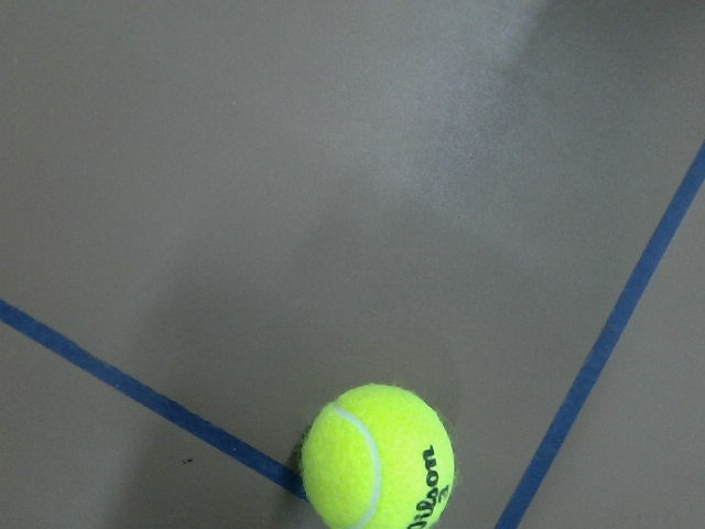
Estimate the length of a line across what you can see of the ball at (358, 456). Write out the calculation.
Real span: about 6.6 cm
Opposite edges: (301, 456), (453, 456)
Span in pixels = 453 - 301 = 152 px
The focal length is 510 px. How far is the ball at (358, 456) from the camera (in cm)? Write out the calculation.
Distance from the camera = focal length * real span / span in pixels = 510 * 6.6 / 152 = 22.1 cm
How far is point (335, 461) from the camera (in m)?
0.207
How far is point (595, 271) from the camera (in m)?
0.271
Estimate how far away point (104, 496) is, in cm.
26.3
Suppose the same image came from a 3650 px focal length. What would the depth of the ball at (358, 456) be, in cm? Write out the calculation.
Distance from the camera = focal length * real span / span in pixels = 3650 * 6.6 / 152 = 158.5 cm
